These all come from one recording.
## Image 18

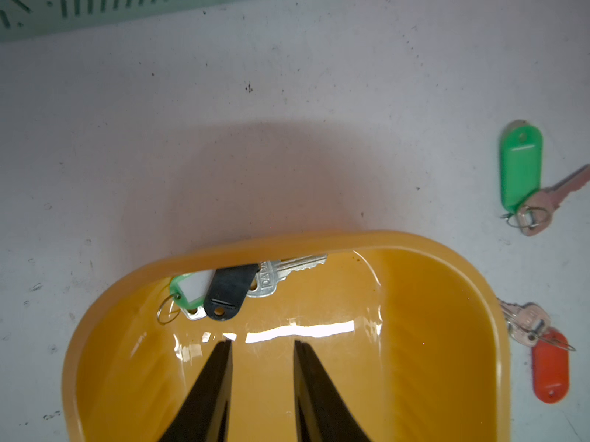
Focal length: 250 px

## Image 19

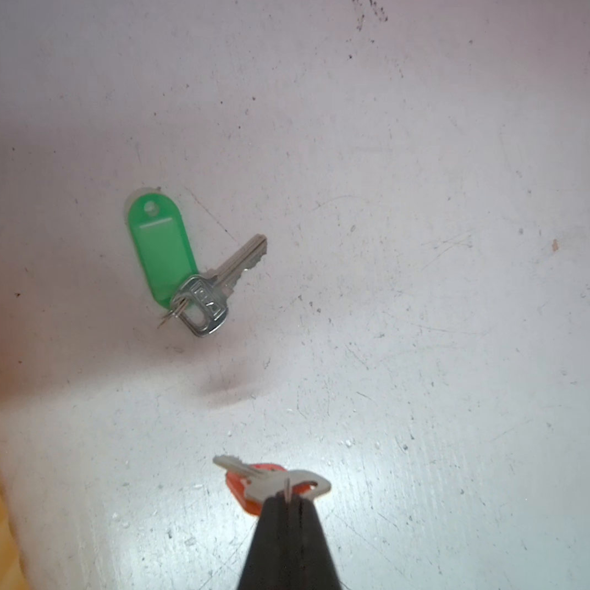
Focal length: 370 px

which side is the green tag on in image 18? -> right
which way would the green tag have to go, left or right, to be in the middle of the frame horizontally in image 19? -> right
